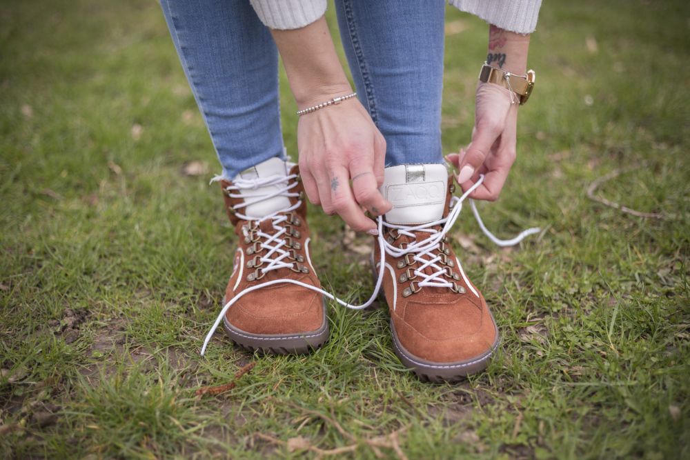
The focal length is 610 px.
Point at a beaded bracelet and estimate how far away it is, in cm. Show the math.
Location: (326, 104)
Opposite edges: (297, 114), (356, 94)
Size in pixels = √((356 - 297)² + (114 - 94)²) = 62 px
Real size ≈ 5.5 cm
Depth = focal length · real size / size in pixels = 610 · 5.5 / 62 = 54.1 cm
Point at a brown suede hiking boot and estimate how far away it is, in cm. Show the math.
Location: (430, 280)
Opposite edges: (405, 166), (452, 379)
Size in pixels = √((452 - 405)² + (379 - 166)²) = 218 px
Real size ≈ 22.3 cm
Depth = focal length · real size / size in pixels = 610 · 22.3 / 218 = 62.4 cm
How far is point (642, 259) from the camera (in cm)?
73.6
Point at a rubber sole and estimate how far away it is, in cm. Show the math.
Location: (281, 338)
Opposite edges: (230, 338), (328, 337)
Size in pixels = √((328 - 230)² + (338 - 337)²) = 98 px
Real size ≈ 9.9 cm
Depth = focal length · real size / size in pixels = 610 · 9.9 / 98 = 61.6 cm
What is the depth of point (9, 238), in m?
0.79
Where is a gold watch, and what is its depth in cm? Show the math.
Location: (509, 81)
Opposite edges: (481, 70), (531, 89)
Size in pixels = √((531 - 481)² + (89 - 70)²) = 53 px
Real size ≈ 5.5 cm
Depth = focal length · real size / size in pixels = 610 · 5.5 / 53 = 63.3 cm
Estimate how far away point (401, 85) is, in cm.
60.4
